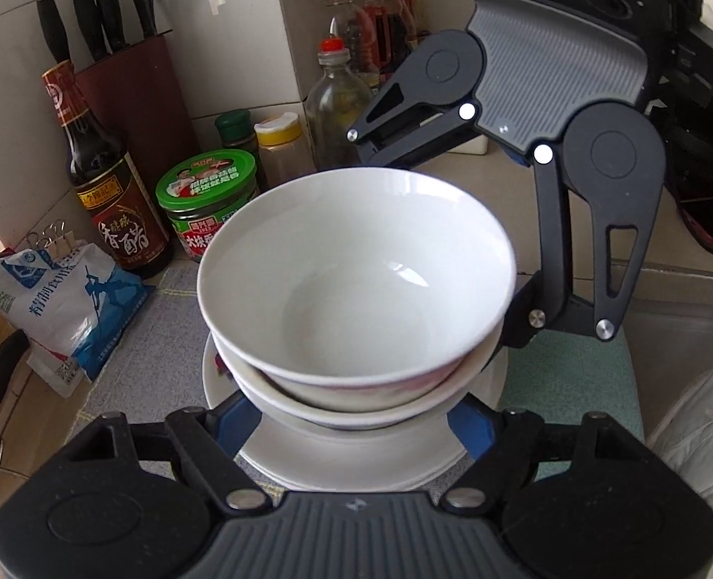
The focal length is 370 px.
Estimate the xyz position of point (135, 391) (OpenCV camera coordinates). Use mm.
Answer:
(-179, 82, 256)

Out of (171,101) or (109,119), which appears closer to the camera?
(109,119)

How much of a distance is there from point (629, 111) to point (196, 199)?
313 mm

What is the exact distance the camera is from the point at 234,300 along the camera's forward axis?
12.7 centimetres

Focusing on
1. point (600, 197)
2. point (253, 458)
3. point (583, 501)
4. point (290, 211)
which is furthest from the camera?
point (253, 458)

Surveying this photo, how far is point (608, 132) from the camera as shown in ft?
0.332

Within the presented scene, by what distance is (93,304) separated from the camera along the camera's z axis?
0.272m

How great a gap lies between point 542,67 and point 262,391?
5.90 inches

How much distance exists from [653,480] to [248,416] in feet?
0.392

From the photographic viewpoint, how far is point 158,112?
0.328 m

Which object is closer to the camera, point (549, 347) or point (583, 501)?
point (583, 501)

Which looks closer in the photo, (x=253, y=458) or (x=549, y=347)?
(x=253, y=458)

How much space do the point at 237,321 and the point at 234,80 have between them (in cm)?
35.6

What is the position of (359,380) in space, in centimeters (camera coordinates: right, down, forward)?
(0.1, 2.1, 8.5)

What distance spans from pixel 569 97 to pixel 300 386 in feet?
0.440

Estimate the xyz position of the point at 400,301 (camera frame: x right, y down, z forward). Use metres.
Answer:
(0.018, 0.005, 0.156)

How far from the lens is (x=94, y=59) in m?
0.291

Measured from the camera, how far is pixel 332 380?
0.084m

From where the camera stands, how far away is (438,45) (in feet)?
0.470

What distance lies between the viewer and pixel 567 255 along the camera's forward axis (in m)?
0.120

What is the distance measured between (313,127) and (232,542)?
1.162 feet

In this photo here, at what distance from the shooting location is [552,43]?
0.347 feet

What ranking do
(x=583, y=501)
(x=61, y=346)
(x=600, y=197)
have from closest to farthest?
(x=583, y=501)
(x=600, y=197)
(x=61, y=346)
